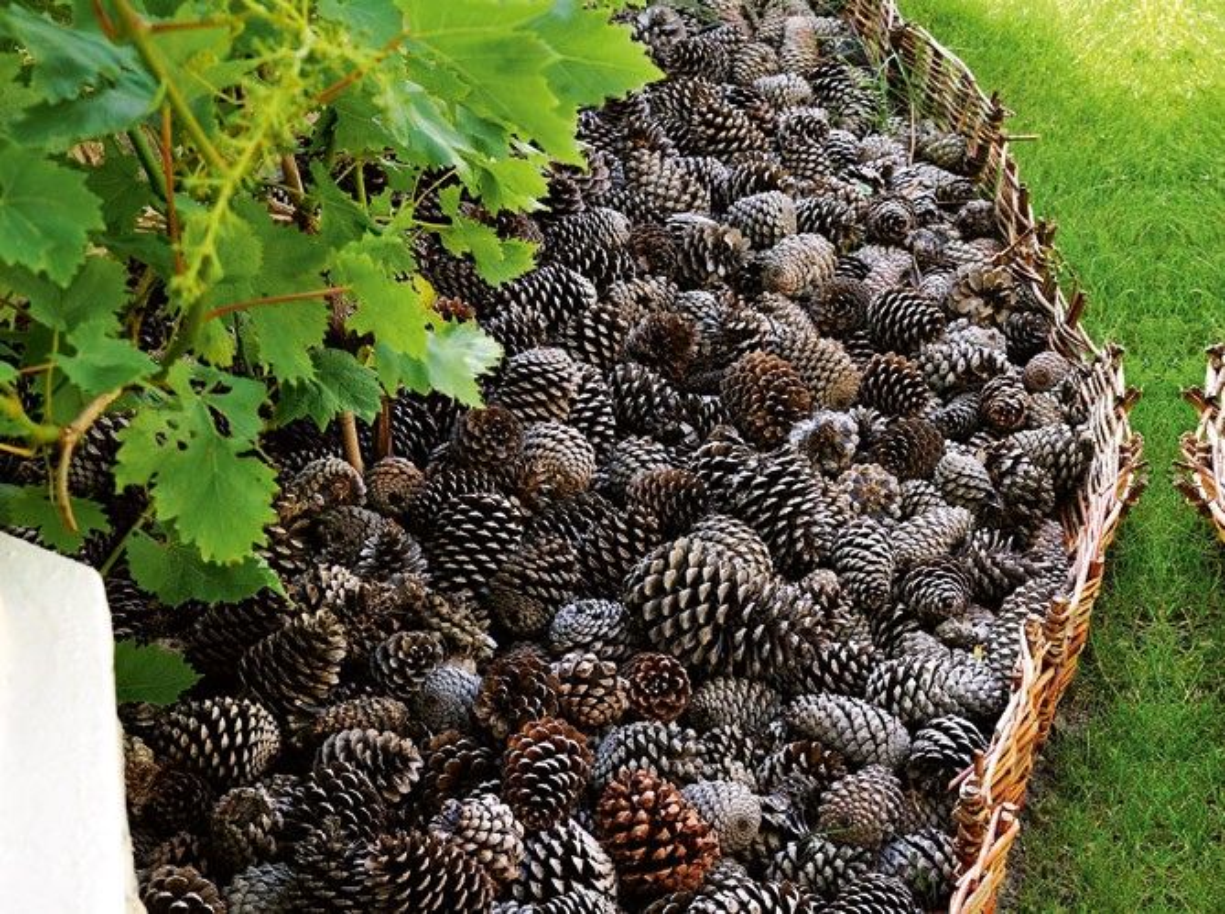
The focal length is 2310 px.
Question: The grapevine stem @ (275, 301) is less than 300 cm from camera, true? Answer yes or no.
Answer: yes

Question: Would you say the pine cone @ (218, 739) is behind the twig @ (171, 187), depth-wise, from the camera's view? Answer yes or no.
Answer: yes

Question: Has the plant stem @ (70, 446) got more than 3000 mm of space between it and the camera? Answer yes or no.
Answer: no

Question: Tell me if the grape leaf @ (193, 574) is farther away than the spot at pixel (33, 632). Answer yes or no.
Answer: yes

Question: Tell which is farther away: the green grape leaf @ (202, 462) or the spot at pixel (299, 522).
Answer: The spot at pixel (299, 522) is more distant.

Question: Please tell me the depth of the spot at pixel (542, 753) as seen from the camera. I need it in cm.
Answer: About 150.6 cm from the camera.

